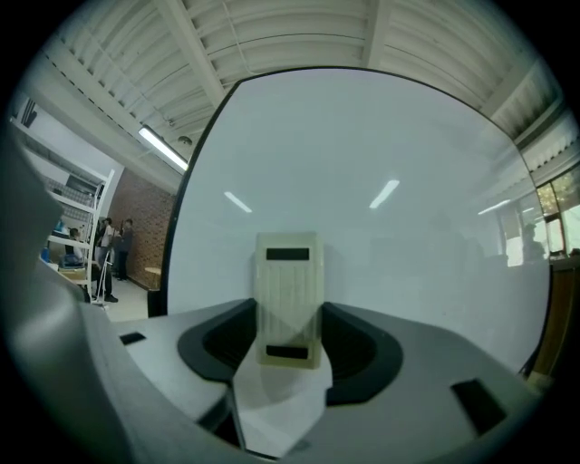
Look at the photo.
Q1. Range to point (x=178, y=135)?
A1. 1.646 m.

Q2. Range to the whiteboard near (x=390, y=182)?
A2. 0.140 m.

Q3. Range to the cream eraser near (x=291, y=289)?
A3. 0.094 m.

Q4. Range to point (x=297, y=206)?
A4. 0.152 m.

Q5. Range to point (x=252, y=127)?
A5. 0.204 m.

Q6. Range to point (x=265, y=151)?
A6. 0.183 m.

